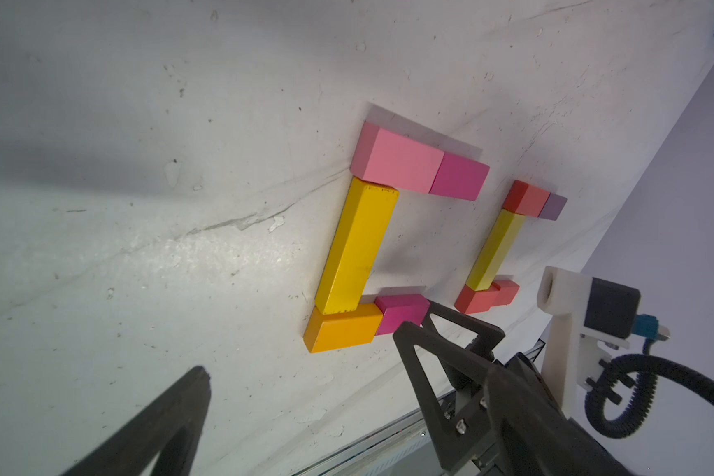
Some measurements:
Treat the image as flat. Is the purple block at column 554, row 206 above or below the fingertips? above
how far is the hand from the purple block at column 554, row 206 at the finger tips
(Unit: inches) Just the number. 13.5
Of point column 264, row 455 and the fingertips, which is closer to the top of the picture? the fingertips
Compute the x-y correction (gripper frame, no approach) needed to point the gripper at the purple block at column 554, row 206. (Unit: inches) right 9.5, down 1.7
